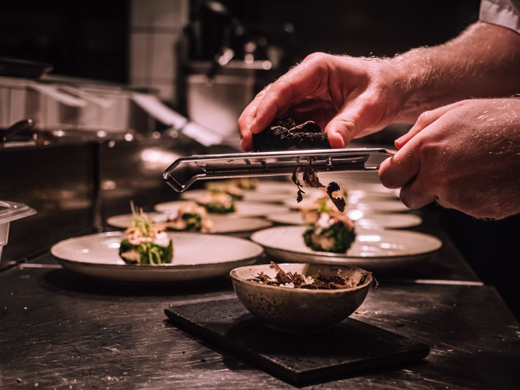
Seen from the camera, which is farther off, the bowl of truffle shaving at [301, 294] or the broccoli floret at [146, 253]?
broccoli floret
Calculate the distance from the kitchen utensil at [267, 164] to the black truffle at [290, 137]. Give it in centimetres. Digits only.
3.7
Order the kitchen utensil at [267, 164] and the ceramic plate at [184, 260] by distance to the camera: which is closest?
kitchen utensil
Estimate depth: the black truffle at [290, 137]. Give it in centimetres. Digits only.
82.5
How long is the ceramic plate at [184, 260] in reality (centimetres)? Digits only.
25.1
